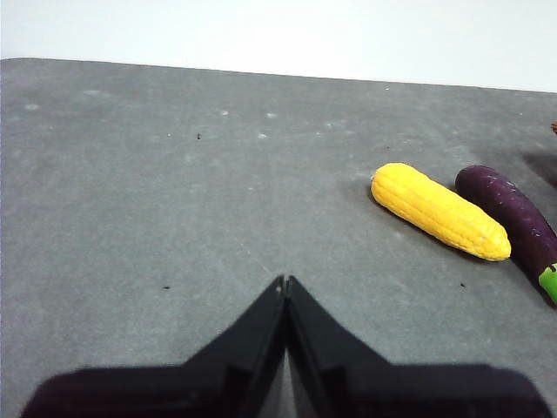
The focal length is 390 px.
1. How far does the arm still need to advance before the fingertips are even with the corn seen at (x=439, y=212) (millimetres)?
195 mm
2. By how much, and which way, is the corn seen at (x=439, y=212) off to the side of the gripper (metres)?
right: 0.129 m
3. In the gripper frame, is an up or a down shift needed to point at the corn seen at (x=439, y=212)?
down
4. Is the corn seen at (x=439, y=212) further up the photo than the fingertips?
yes
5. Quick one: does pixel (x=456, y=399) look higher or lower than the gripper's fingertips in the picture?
lower
